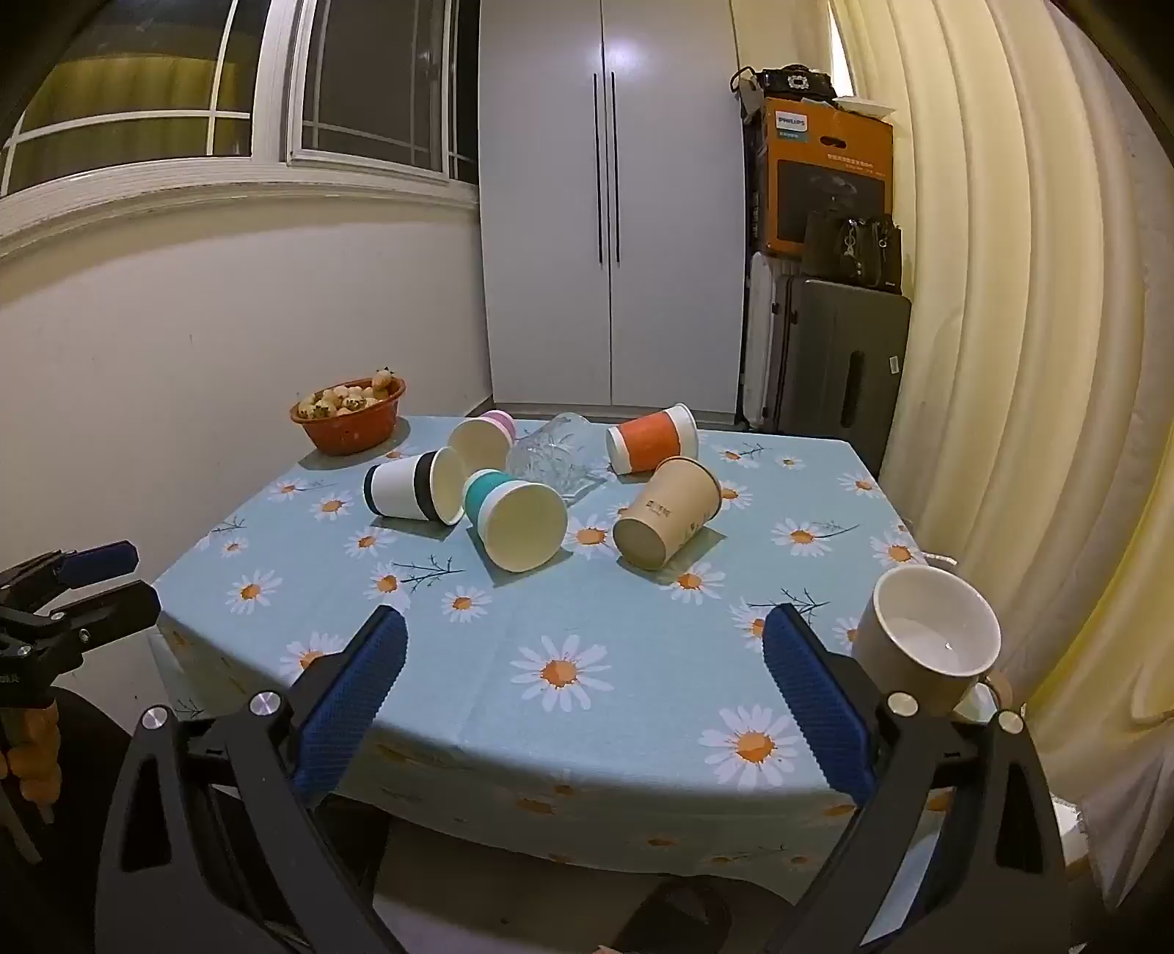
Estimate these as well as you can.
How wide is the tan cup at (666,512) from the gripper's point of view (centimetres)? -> 5.7 cm
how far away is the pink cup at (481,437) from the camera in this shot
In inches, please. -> 19.3 in
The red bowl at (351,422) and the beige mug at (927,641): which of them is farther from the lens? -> the red bowl
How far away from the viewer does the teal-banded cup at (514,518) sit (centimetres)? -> 35.2 cm
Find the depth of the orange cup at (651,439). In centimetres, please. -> 48.7 cm
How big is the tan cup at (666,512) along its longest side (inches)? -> 4.2 in
